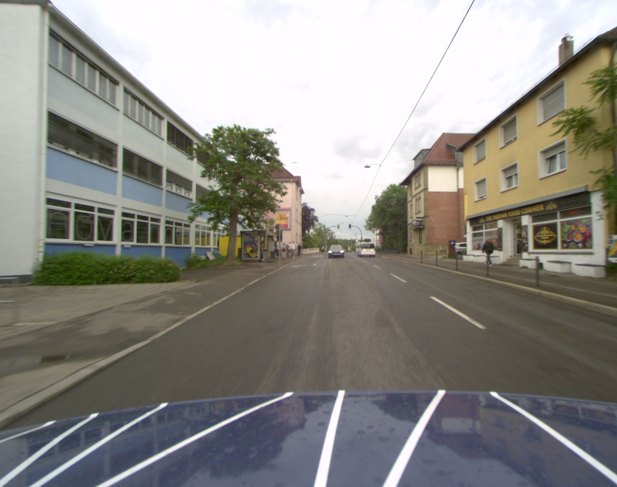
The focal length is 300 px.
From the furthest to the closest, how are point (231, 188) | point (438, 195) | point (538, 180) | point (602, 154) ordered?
point (438, 195) > point (231, 188) > point (538, 180) > point (602, 154)

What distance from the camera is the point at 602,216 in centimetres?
1044

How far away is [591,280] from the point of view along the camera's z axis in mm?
10471

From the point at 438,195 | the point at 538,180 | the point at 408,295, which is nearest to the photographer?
the point at 408,295

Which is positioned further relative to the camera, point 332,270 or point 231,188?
point 231,188

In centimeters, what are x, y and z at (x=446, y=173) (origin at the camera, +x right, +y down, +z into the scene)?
(1617, -811, 3270)

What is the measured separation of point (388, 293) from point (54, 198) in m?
13.8

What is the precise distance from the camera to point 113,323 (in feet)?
22.4

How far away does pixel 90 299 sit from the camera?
959 centimetres

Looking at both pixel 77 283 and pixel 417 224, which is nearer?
pixel 77 283

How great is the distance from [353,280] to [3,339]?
378 inches

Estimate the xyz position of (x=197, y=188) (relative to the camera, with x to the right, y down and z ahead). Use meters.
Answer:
(-8.87, -4.50, 25.42)

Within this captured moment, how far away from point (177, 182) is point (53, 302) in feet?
47.4

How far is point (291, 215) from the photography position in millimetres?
41719

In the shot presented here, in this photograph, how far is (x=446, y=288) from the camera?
9808 millimetres

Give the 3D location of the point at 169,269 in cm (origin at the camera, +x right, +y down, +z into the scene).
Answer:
(-521, 98, 1203)

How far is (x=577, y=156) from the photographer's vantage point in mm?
11530

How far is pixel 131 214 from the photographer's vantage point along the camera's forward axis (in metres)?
17.8

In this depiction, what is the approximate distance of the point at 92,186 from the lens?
15111 millimetres

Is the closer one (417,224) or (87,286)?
(87,286)

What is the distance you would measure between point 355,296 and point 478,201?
16.9 metres

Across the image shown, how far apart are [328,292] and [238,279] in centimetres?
552

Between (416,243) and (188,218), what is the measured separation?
90.6 ft
